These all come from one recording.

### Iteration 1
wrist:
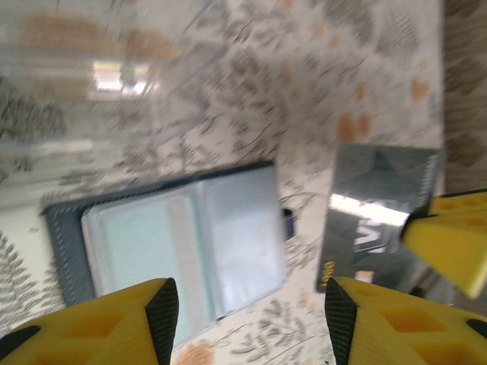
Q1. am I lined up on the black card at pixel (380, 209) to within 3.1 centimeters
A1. no


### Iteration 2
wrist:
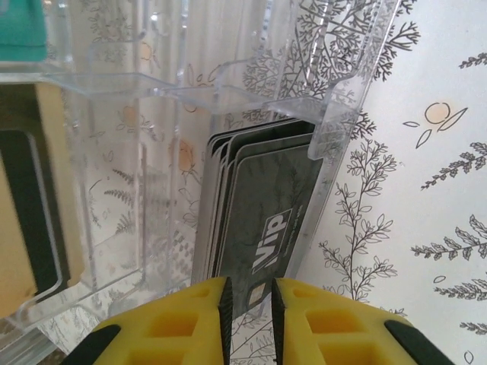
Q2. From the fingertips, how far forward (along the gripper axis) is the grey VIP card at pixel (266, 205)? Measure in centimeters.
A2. 2.3


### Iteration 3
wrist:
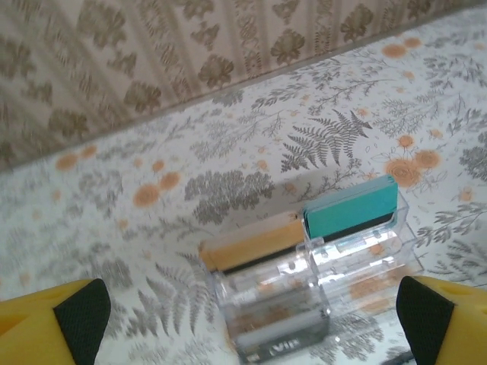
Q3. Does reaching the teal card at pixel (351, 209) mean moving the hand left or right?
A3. right

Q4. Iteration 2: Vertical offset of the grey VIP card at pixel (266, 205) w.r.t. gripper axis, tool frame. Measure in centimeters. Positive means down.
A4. -1.8

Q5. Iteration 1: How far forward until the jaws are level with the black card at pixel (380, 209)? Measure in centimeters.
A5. 6.0

